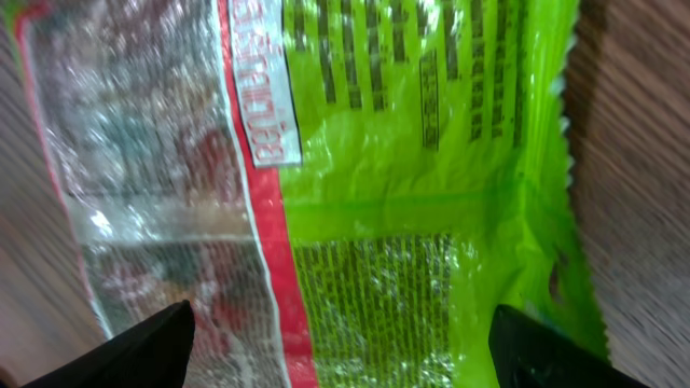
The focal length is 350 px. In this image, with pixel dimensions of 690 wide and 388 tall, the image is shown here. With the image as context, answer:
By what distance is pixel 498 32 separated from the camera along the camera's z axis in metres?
0.076

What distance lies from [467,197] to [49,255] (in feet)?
0.629

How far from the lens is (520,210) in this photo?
0.288ft

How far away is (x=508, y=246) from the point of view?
0.298 feet

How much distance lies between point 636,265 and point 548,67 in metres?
0.051

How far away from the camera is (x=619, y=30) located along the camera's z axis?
0.232 ft

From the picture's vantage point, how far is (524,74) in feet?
0.257

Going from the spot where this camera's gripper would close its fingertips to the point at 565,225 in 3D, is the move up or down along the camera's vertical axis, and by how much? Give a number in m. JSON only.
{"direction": "up", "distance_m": 0.027}

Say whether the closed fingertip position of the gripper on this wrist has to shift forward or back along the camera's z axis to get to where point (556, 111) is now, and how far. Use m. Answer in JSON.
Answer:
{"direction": "back", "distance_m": 0.017}

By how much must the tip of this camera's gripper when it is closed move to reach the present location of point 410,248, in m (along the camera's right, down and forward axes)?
(0.019, -0.019, 0.003)

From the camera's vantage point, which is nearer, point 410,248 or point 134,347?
point 134,347

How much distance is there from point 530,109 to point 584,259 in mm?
39

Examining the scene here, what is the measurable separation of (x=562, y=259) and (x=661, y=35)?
52 millimetres

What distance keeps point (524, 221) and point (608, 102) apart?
3.2cm

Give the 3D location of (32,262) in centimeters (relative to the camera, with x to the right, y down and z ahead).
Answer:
(-15.5, 3.5, 17.3)

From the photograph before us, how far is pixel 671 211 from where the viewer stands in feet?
0.250

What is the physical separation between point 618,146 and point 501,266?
0.039 meters

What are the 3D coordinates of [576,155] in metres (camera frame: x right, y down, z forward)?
(0.054, -0.009, 0.079)

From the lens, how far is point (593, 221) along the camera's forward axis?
82 mm

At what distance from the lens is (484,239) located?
9.1 cm

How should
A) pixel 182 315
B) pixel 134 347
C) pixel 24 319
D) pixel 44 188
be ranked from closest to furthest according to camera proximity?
1. pixel 134 347
2. pixel 182 315
3. pixel 44 188
4. pixel 24 319

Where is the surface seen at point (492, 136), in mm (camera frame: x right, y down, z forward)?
(36, -13, 83)

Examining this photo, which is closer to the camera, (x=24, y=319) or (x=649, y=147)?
(x=649, y=147)

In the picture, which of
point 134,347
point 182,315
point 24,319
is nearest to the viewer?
point 134,347

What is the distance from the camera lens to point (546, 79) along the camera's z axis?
7.7 cm

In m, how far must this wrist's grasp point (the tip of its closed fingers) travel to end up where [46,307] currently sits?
0.177
